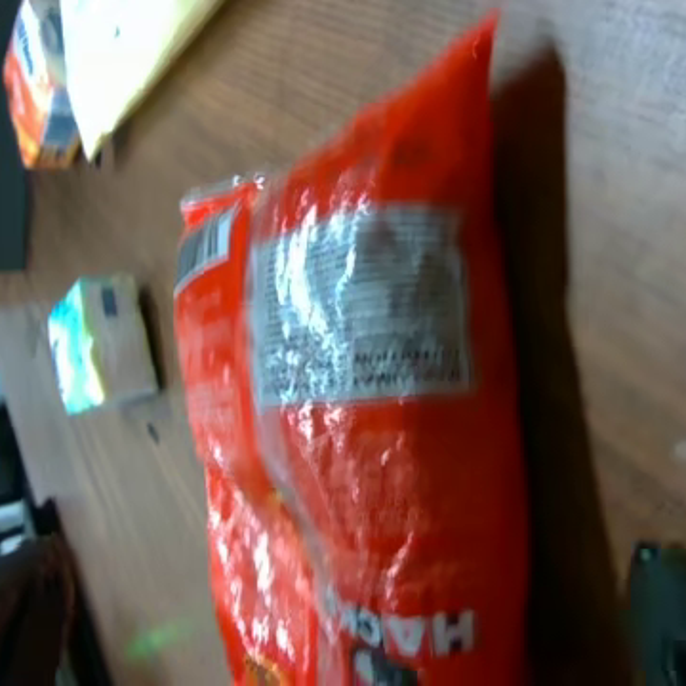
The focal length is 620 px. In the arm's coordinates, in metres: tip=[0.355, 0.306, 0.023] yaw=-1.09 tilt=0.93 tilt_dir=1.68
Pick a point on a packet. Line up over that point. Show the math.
Packet: pixel (376, 420)
Where the gripper would land: (374, 558)
Offset right in the picture ≈ -0.002 m
Offset up in the picture ≈ 0.022 m
Picture right, in the arm's axes = (cos(yaw), sin(yaw)) = (cos(-1.09), sin(-1.09)) = (0.462, -0.887)
Picture up, in the arm's axes = (-sin(yaw), cos(yaw)) = (0.887, 0.462)
Move = offset right · picture right + offset up · picture up = -0.002 · (0.462, -0.887) + 0.022 · (0.887, 0.462) = (0.019, 0.012) m
Goal = tip + move = (0.355, 0.306) + (0.019, 0.012) = (0.374, 0.318) m
Length of the move = √(0.019² + 0.012²) = 0.022 m
Lined up already (within 0.02 m)? 0.022 ≥ 0.02, so no
